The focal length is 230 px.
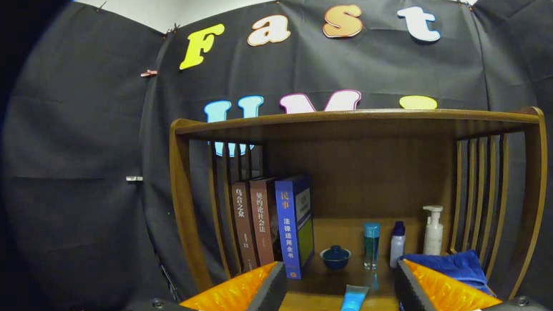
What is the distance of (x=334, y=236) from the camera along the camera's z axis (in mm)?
652

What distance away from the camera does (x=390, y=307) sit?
315 millimetres

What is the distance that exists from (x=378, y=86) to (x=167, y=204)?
133.2 cm

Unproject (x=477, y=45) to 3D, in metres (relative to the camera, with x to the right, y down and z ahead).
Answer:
(0.973, -0.724, 0.754)

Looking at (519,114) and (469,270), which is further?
(469,270)

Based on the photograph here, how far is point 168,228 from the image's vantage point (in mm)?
1251

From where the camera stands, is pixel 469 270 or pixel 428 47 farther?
pixel 428 47

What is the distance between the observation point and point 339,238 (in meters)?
0.645

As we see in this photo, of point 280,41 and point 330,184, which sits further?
point 280,41

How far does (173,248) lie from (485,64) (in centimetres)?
211.5

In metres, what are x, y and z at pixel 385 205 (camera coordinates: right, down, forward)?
(0.300, 0.162, 0.591)

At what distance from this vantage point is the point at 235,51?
121.1cm

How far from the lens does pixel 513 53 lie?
58.2 centimetres

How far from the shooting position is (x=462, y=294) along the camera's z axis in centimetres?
6.2

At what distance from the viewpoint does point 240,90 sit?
118.3 cm

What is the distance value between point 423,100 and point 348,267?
873mm

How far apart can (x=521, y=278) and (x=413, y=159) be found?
45.5 centimetres

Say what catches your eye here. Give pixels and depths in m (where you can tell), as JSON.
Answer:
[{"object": "white pump bottle", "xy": [433, 231], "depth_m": 0.443}, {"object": "blue-capped clear bottle", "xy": [371, 244]}, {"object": "counter", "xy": [317, 309], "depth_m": 0.355}, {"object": "cabinet", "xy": [358, 206], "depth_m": 0.624}, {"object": "small dark bowl", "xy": [335, 257], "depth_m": 0.531}, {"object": "blue tube", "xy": [353, 301], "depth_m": 0.347}]
